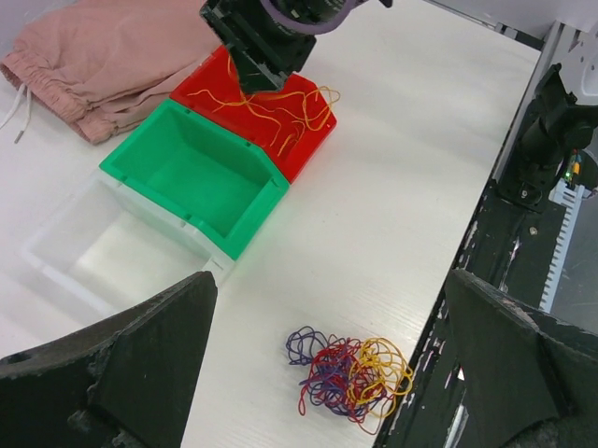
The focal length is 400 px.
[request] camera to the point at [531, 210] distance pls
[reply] 53.4 cm
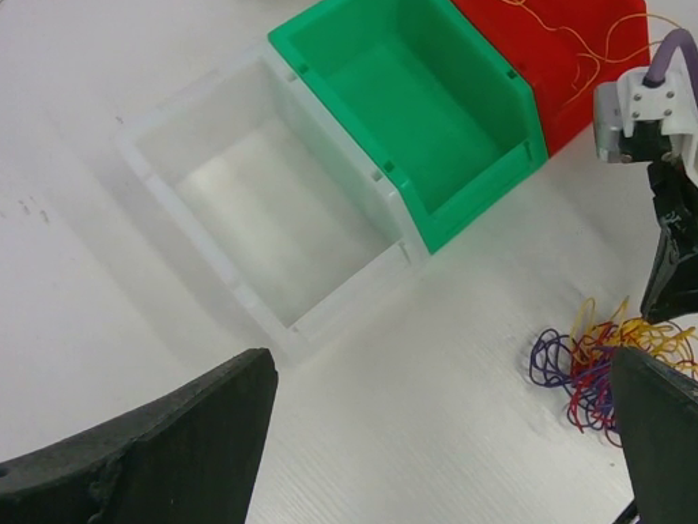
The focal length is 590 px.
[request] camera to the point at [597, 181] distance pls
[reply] 46.0 cm
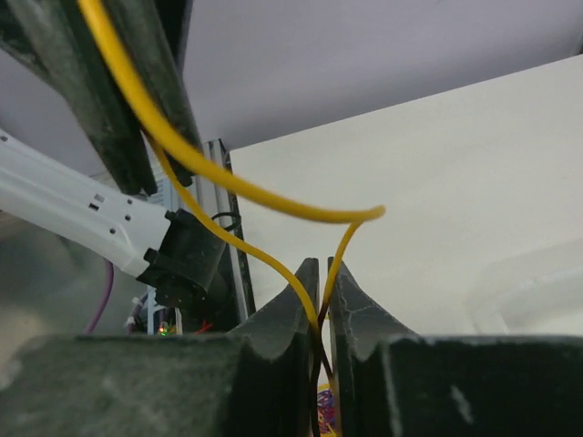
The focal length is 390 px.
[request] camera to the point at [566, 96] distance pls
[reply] 61.5 cm
